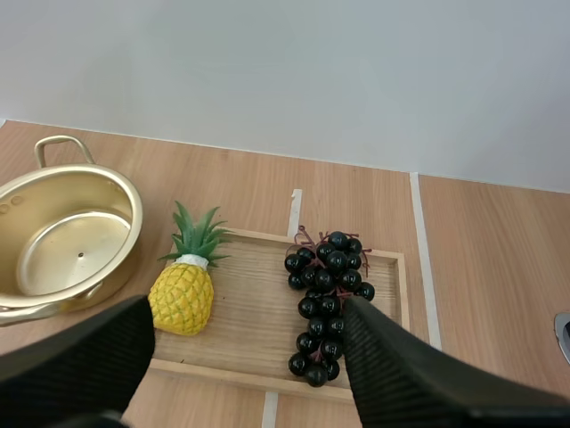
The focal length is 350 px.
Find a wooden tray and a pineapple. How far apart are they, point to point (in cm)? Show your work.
Wooden tray: at (244, 348), depth ≈ 34.1 cm
Pineapple: at (181, 296), depth ≈ 30.8 cm
Difference in the image plane ≈ 7.9 cm
Depth difference = 34.1 − 30.8 = 3.3 cm
Total distance = √(difference in the image plane² + depth difference²) = √(7.9² + 3.3²) = 8.6 cm
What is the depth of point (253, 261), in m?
0.395
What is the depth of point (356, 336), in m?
0.102
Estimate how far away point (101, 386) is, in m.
0.087
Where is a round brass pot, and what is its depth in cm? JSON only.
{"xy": [72, 218], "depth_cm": 41.0}
